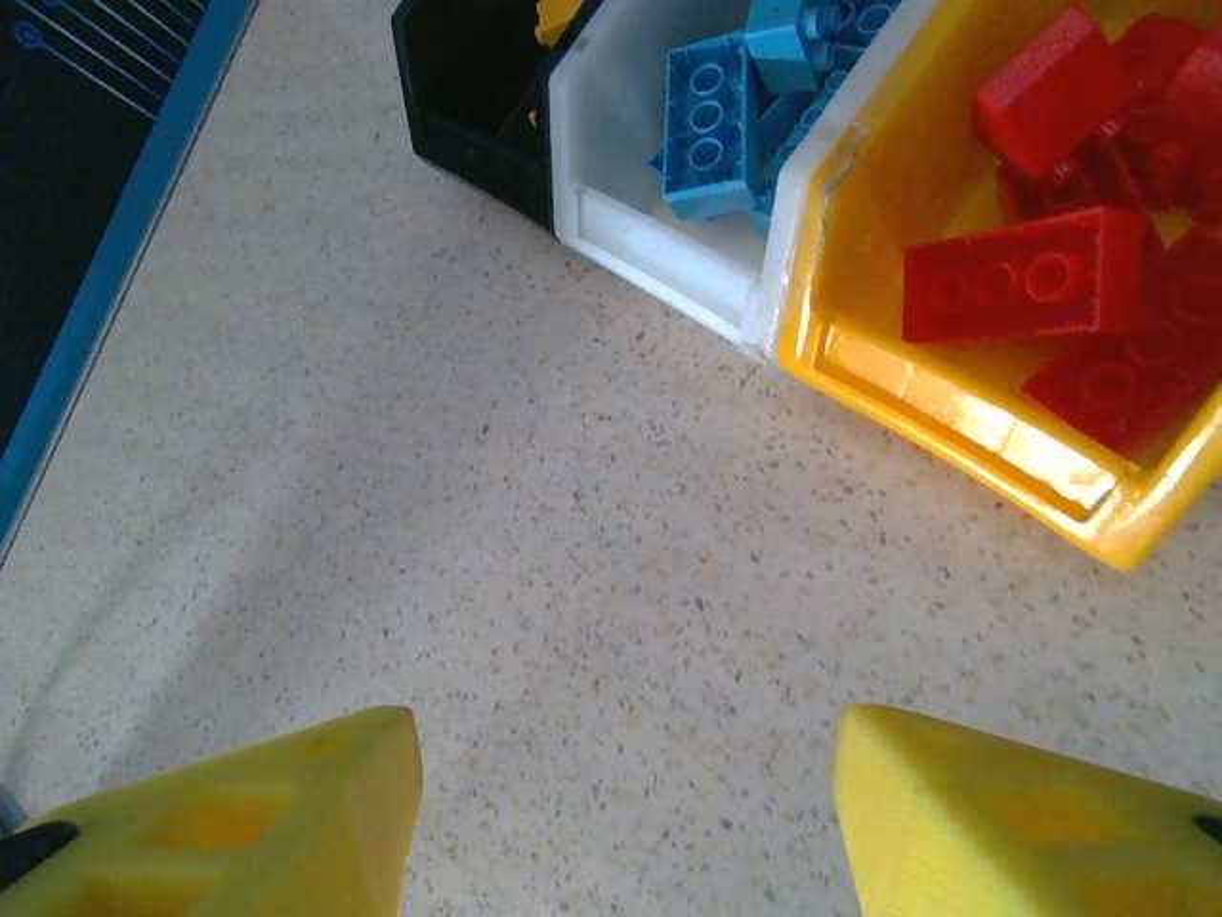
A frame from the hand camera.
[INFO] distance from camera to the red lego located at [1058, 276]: 8 inches
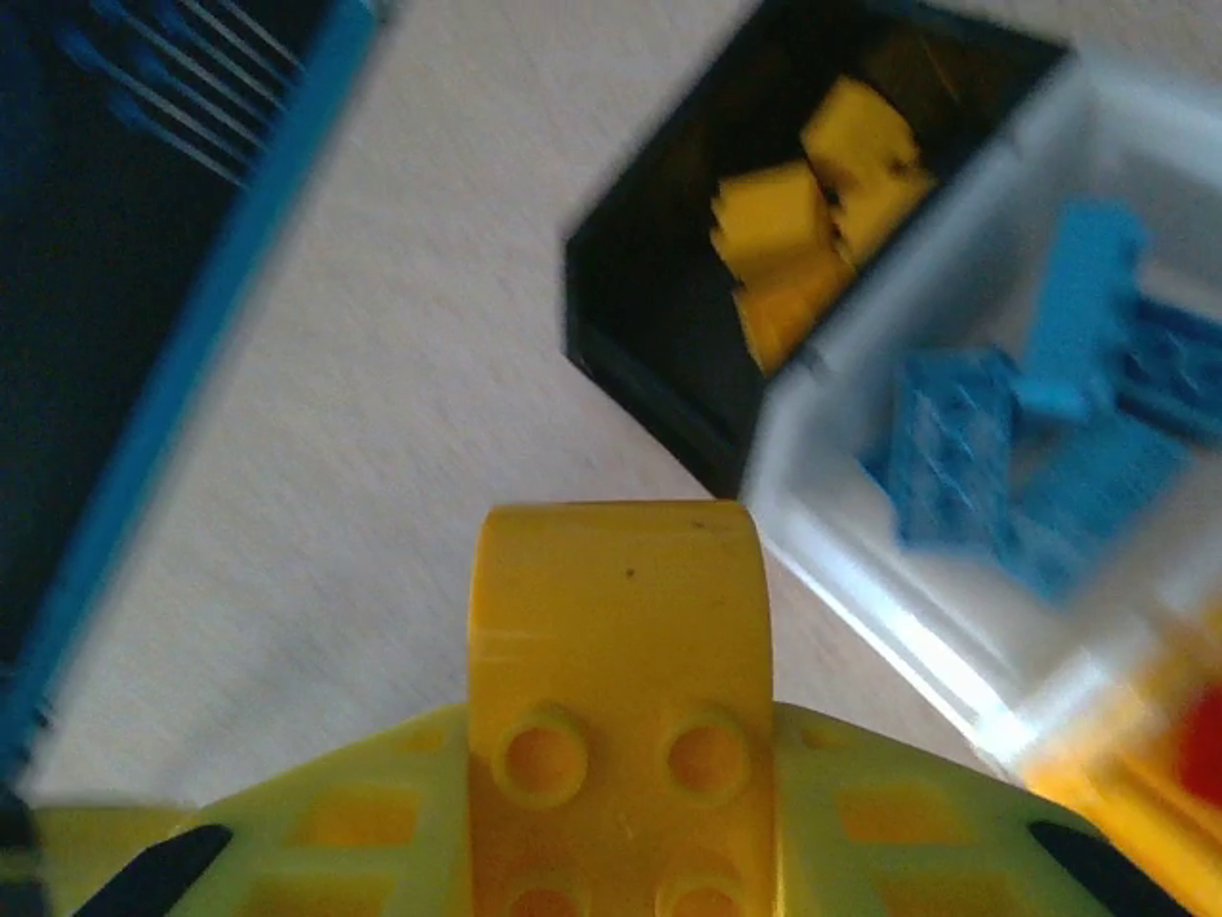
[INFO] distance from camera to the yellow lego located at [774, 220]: 12 inches
